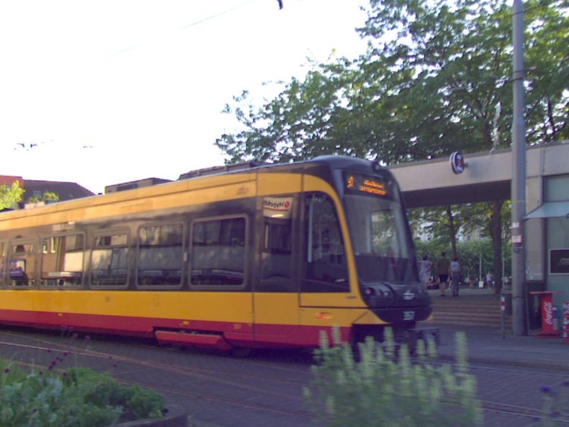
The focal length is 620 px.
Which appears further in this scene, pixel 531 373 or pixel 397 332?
pixel 397 332

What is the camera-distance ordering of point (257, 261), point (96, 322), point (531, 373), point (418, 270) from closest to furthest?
point (531, 373) < point (418, 270) < point (257, 261) < point (96, 322)

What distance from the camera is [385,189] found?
965 centimetres

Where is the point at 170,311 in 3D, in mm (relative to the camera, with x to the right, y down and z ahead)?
(-2182, 1824, 11672)

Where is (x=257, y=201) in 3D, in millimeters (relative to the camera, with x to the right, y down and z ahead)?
(-461, -195, 10520)

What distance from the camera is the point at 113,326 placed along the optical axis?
512 inches

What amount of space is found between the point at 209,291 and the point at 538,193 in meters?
9.37

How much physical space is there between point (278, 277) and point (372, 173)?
7.19ft

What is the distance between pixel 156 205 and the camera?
1236cm

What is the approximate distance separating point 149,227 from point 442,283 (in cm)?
584

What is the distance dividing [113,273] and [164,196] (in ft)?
13.8

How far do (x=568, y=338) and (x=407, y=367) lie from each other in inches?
237

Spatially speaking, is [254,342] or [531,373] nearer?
[531,373]

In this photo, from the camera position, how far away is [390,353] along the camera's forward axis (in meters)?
9.73

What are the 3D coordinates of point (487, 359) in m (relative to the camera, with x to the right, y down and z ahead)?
(3.40, 2.38, 10.14)

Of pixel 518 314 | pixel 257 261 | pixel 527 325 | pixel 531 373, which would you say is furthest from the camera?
pixel 518 314

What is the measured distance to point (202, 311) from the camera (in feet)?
36.6

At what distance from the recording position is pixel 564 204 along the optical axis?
603 inches

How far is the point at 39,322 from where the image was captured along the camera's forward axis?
49.9 feet

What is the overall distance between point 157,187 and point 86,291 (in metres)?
3.35

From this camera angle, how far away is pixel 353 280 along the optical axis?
30.3 feet

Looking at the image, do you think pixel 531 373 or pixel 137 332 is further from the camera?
pixel 137 332

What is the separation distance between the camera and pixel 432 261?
10.3m
